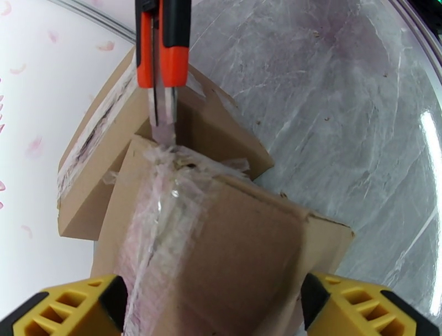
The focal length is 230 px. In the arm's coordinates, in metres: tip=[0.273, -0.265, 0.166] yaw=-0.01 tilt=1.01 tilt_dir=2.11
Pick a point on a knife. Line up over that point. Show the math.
Knife: pixel (162, 55)
Spot straight below the gripper: (316, 260)
Gap right in the image ≈ -0.004 m
Gap up in the image ≈ 0.100 m
Image right, in the arm's axes = (cos(yaw), sin(yaw)) = (cos(-0.01), sin(-0.01)) = (1.000, -0.010)
Image up, in the arm's axes = (-sin(yaw), cos(yaw)) = (0.010, 1.000)
Move = gap right × image right + gap up × image up = -0.004 × (1.000, -0.010) + 0.100 × (0.010, 1.000) = (-0.003, 0.100) m
Goal = tip + move = (0.273, -0.265) + (-0.003, 0.100) = (0.270, -0.165) m
Distance to move = √((-0.003)² + 0.100²) = 0.100 m
Lined up before the move (within 0.02 m)? 0.100 ≥ 0.02, so no
